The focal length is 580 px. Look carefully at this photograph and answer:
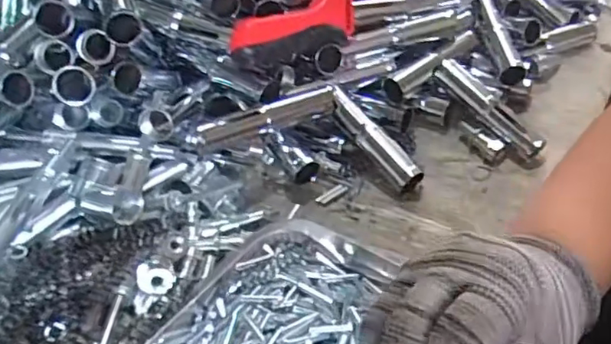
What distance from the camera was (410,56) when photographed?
579 mm

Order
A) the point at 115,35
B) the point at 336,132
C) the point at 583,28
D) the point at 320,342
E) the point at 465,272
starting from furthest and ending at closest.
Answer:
the point at 583,28 > the point at 336,132 > the point at 115,35 > the point at 320,342 > the point at 465,272

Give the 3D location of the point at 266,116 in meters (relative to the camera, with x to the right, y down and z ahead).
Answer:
(-0.033, -0.048, 0.496)

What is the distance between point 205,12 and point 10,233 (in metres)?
0.26

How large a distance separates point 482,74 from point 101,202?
0.38 m

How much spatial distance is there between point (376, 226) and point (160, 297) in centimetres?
17.7

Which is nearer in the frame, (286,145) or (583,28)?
(286,145)

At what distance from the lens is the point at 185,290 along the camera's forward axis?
41.9 cm

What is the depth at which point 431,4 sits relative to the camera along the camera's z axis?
60.9 cm

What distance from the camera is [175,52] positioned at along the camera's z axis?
1.862 feet

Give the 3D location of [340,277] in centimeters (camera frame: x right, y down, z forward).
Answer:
(2.6, 7.5, 41.5)

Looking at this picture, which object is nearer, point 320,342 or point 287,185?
point 320,342

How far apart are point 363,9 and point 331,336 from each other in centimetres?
33.5

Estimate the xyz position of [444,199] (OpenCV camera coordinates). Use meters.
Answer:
(0.121, 0.024, 0.492)

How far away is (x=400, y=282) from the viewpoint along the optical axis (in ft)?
0.82

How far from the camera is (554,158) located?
0.52m

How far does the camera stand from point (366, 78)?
570 mm

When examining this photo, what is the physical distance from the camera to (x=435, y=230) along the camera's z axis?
47.0 centimetres

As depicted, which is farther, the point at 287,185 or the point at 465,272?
the point at 287,185

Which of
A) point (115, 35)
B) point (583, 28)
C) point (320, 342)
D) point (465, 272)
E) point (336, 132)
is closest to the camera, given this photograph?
point (465, 272)

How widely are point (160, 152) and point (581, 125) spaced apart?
405 mm

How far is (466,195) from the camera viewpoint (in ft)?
1.62

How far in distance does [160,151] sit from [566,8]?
1.623ft
